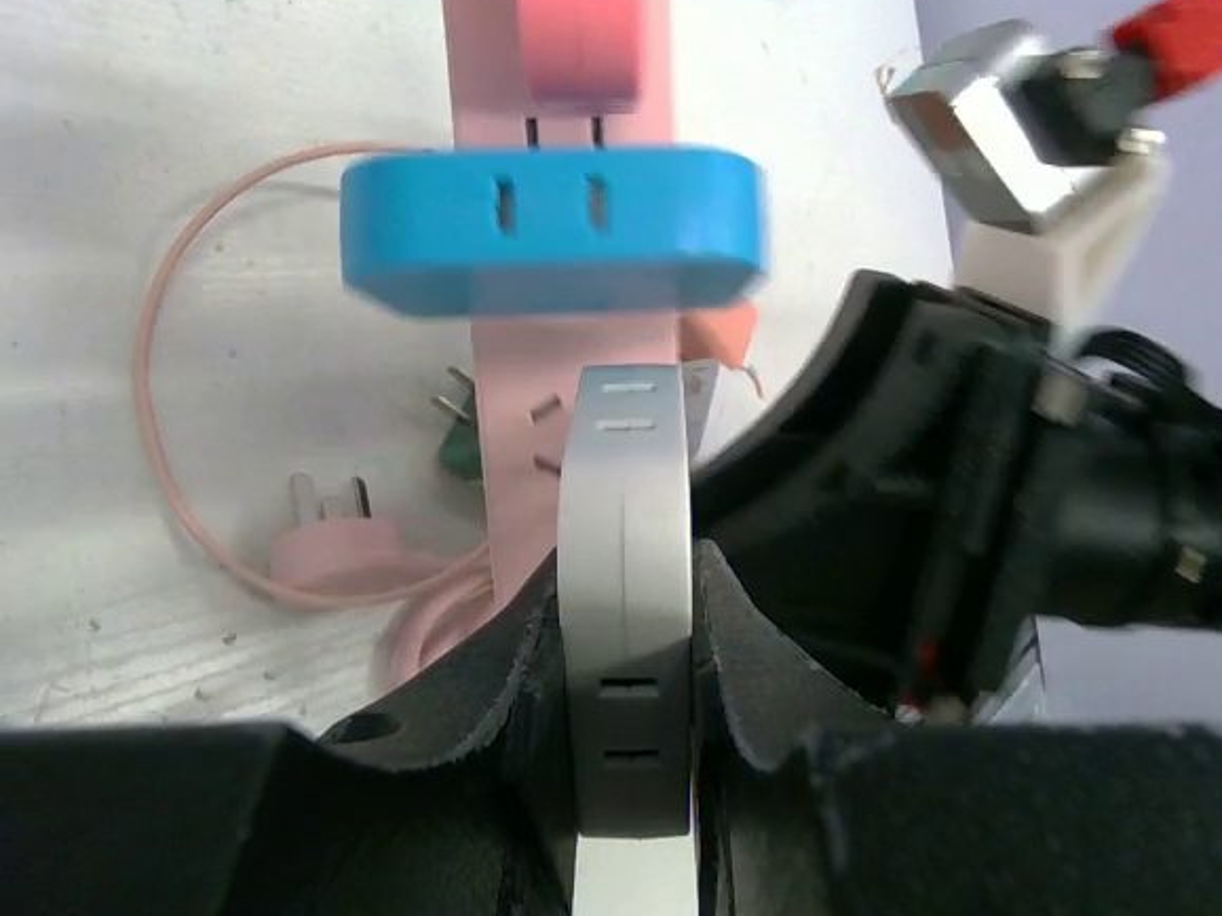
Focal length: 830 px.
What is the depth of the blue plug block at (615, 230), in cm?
12.8
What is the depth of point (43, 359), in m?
0.200
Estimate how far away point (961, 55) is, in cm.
17.9
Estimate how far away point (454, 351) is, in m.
0.295
